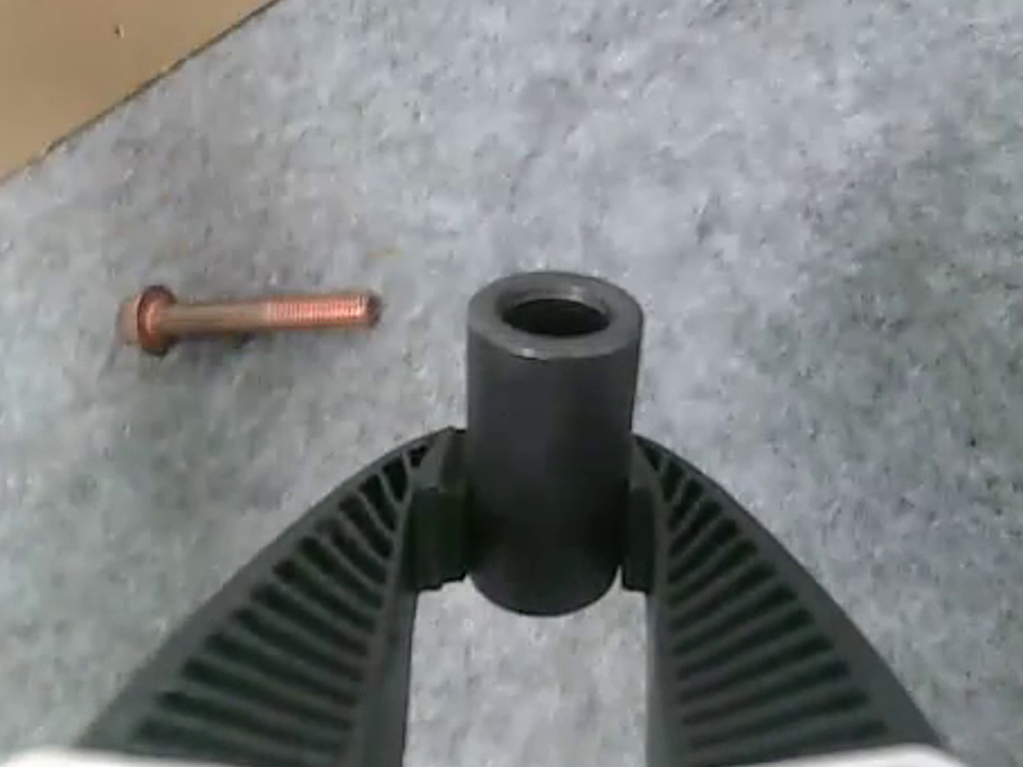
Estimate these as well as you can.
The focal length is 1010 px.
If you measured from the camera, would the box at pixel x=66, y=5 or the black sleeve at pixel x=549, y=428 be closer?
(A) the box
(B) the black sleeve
(B)
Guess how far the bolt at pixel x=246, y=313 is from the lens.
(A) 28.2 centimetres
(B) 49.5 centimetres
(A)
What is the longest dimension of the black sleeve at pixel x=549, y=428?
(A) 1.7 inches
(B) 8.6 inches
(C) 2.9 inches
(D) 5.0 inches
(A)
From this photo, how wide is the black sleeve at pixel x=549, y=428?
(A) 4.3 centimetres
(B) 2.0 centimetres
(B)
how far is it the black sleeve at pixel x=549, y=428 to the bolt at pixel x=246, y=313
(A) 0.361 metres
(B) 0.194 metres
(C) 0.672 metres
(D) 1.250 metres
(B)
